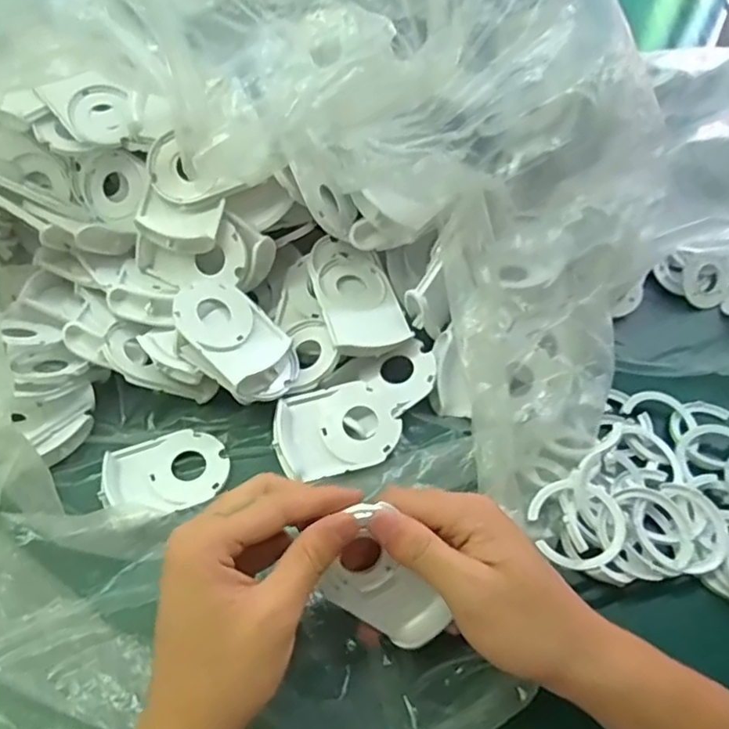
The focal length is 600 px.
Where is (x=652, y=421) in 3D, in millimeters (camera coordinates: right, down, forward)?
(195, 40, 439)

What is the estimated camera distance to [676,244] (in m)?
0.431

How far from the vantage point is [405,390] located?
41.3 centimetres

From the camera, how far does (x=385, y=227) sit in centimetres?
41.7

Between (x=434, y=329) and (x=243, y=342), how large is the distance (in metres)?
0.143

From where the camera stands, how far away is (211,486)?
1.267ft

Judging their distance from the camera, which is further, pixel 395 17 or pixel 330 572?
pixel 395 17

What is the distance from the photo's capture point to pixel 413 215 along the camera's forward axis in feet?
1.336

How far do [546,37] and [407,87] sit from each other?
9.2 centimetres

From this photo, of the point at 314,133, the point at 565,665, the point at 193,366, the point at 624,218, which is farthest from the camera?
the point at 624,218

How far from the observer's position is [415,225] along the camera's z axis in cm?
40.9

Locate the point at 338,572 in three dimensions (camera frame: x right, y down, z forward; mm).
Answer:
(-14, 103, 296)

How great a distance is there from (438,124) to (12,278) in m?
0.341

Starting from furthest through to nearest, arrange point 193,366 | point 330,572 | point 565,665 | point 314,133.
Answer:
point 193,366 > point 314,133 > point 330,572 > point 565,665

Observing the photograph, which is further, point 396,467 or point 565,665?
point 396,467

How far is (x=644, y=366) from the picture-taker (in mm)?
466

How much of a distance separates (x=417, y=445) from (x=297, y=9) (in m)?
0.325

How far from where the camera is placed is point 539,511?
38.0 cm

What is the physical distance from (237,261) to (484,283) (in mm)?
170

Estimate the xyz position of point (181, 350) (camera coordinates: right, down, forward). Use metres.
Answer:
(-0.121, -0.009, 0.384)

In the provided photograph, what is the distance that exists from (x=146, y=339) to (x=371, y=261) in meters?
0.175

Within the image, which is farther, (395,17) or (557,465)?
(395,17)

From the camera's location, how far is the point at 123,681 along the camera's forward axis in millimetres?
301
